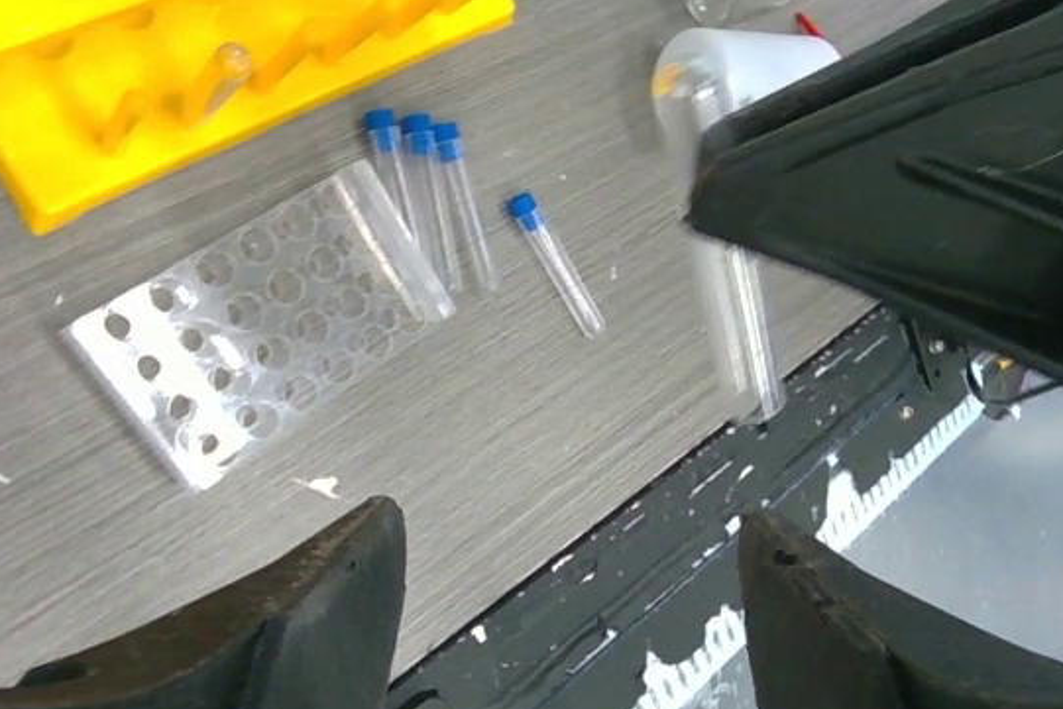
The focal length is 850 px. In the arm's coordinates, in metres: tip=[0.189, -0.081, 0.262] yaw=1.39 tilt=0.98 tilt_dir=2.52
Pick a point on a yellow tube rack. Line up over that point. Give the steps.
Yellow tube rack: at (132, 75)
Where the gripper would land: (255, 445)
Error right in the image ≈ -0.046 m
Error up in the image ≈ 0.142 m
Image right, in the arm's axes = (cos(yaw), sin(yaw)) = (cos(1.39), sin(1.39)) = (0.180, 0.984)
Image up, in the arm's axes = (-sin(yaw), cos(yaw)) = (-0.984, 0.180)
Move = error right · image right + error up · image up = -0.046 · (0.180, 0.984) + 0.142 · (-0.984, 0.180) = (-0.148, -0.020) m
Goal = tip + move = (0.189, -0.081) + (-0.148, -0.020) = (0.041, -0.101) m
Length of the move = √((-0.148)² + (-0.020)²) = 0.149 m
Lined up already (within 0.02 m)? 0.149 ≥ 0.02, so no
